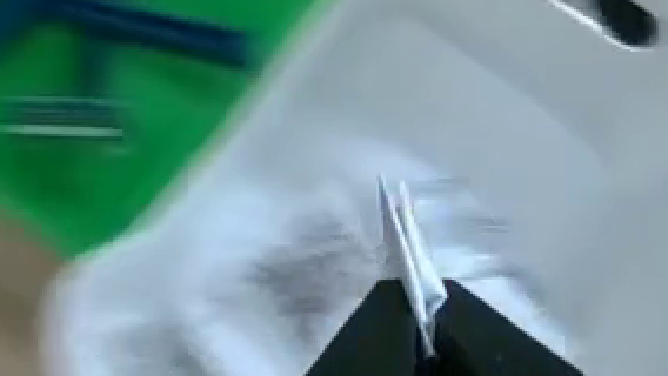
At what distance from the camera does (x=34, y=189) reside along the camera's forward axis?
0.801ft

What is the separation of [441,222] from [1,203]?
0.467ft

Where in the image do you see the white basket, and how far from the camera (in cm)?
(528, 106), 29.8 cm

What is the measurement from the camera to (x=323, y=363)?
78 mm

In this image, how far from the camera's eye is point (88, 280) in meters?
0.169

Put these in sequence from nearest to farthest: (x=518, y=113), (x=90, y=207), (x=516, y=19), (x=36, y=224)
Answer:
(x=36, y=224) < (x=90, y=207) < (x=516, y=19) < (x=518, y=113)

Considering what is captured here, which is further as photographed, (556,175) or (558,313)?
(556,175)

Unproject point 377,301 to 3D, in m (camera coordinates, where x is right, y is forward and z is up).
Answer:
(0.006, 0.096, -0.014)

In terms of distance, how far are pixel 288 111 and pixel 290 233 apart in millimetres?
46

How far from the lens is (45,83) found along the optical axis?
255mm

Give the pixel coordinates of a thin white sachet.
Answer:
(398, 233)

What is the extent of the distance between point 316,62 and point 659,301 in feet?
0.472

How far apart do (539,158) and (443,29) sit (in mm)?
62

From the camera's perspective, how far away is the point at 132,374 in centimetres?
23.0

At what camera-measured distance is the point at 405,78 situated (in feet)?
0.952

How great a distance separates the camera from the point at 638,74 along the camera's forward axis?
263mm

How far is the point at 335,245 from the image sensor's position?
24.9cm

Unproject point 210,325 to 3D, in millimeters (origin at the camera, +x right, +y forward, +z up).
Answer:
(-38, 235, -42)

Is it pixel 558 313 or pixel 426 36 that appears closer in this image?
pixel 558 313
